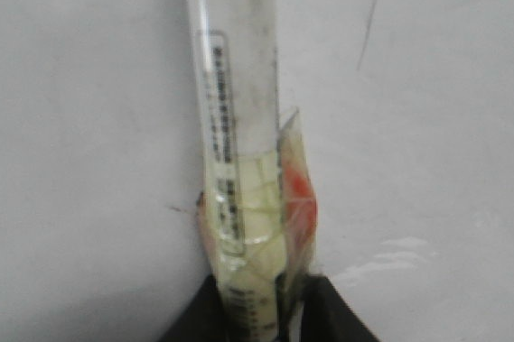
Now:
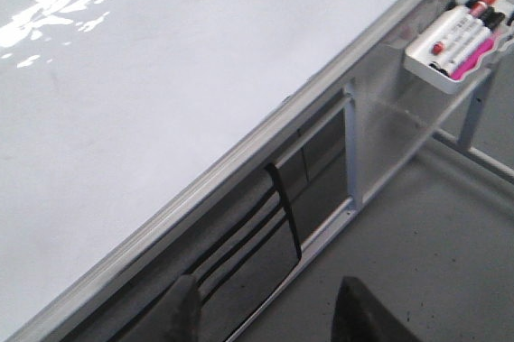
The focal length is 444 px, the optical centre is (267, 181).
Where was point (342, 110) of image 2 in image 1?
out of view
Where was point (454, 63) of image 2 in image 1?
out of view
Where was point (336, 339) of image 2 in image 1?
on the gripper
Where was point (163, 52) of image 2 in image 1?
out of view
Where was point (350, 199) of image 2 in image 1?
out of view
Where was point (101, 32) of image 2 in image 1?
out of view
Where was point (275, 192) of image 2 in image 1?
out of view
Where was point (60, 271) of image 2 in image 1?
out of view
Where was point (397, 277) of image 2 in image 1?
out of view
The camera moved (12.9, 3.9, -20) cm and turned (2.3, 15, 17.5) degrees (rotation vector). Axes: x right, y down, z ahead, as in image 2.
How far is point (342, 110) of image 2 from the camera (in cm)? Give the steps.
In image 1: out of view, so can't triangulate
Estimated depth ≈ 57.4 cm
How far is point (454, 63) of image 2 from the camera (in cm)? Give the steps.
In image 1: out of view, so can't triangulate
Estimated depth ≈ 58.2 cm
